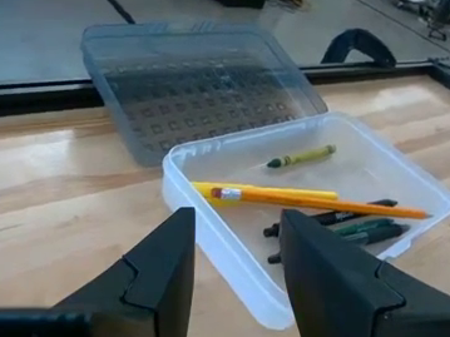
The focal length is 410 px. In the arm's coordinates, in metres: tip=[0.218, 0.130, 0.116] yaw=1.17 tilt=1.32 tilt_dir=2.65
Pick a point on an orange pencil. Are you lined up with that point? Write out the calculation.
Orange pencil: pixel (245, 194)
Where the gripper would land, going straight down: below the picture
Error right in the picture ≈ 0.049 m
Error up in the picture ≈ 0.143 m
Picture right, in the arm's axes = (cos(yaw), sin(yaw)) = (cos(1.17), sin(1.17)) = (0.390, 0.921)
Picture up, in the arm's axes = (-sin(yaw), cos(yaw)) = (-0.921, 0.390)
Move = error right · picture right + error up · picture up = 0.049 · (0.390, 0.921) + 0.143 · (-0.921, 0.390) = (-0.113, 0.101) m
Goal = tip + move = (0.218, 0.130) + (-0.113, 0.101) = (0.105, 0.231) m
Distance to move = √((-0.113)² + 0.101²) = 0.152 m
Lined up (within 0.02 m)? 0.152 ≥ 0.02, so no
